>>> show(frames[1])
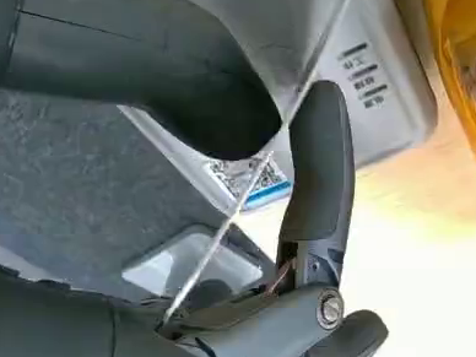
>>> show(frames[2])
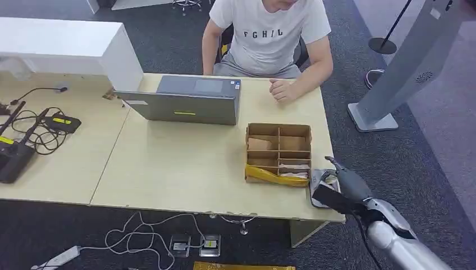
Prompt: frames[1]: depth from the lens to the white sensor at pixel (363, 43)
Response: Looks like 15.0 centimetres.

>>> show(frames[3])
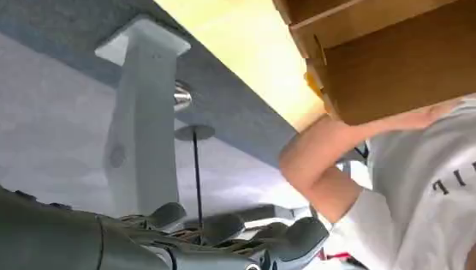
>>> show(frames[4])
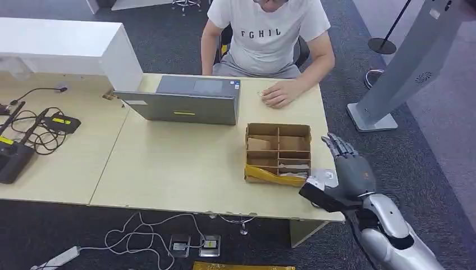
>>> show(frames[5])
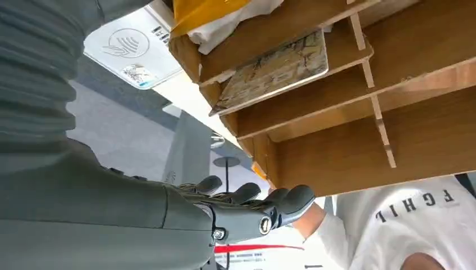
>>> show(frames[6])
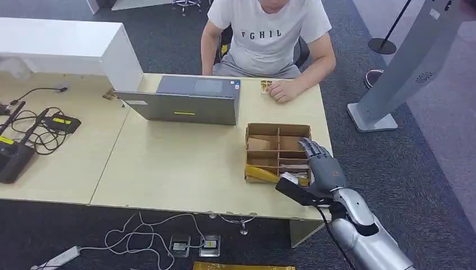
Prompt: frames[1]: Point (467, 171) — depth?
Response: 22.2 centimetres, roughly.

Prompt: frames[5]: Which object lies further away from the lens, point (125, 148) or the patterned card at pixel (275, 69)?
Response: I'd go with point (125, 148).

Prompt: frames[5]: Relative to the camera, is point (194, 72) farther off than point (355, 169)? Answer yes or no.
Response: No.

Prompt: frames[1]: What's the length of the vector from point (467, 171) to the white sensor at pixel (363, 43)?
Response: Looks like 10.1 centimetres.

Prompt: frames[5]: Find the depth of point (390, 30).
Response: The camera is 15.5 centimetres from point (390, 30).

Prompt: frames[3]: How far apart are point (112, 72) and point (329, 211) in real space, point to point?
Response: Best guess: 133.0 centimetres.

